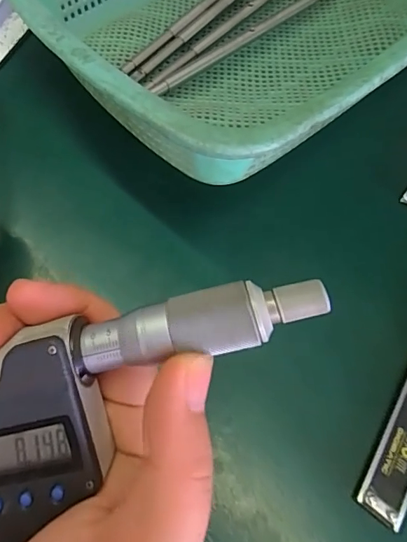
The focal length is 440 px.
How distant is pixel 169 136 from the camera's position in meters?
0.168

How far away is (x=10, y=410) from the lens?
135 millimetres

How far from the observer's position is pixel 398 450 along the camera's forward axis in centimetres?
22.0

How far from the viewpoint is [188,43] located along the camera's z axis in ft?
0.901

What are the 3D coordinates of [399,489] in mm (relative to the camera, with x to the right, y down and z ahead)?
(74, 80, 215)

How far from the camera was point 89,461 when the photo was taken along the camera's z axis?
0.455 ft

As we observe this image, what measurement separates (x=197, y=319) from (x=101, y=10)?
0.265 metres

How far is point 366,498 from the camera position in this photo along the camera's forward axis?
0.214 m

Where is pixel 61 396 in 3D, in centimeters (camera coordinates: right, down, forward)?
(-4.1, 3.3, 13.2)

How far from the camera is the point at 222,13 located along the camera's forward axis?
29.0 centimetres

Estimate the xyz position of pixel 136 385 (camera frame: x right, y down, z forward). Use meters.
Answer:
(-0.023, 0.034, 0.154)

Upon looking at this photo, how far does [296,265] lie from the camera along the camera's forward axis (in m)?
0.253

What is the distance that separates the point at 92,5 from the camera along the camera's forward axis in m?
0.279
